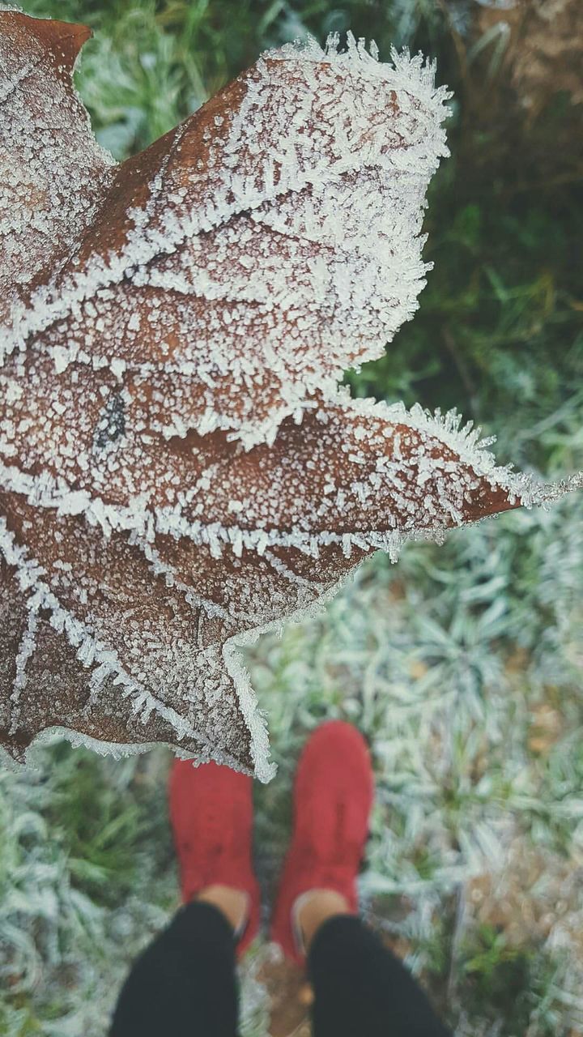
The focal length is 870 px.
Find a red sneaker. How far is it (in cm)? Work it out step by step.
Position in the image: (325, 826)
Endpoints: (295, 959), (349, 725)
Span in pixels = sqrt((349 - 295)**2 + (959 - 725)**2) = 240 px
Actual span ~ 25.0 cm
Depth = focal length * actual span / span in pixels = 870 * 25.0 / 240 = 90.6 cm
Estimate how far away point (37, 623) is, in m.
0.47
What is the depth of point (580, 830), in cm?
88.7
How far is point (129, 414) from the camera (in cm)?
44.6
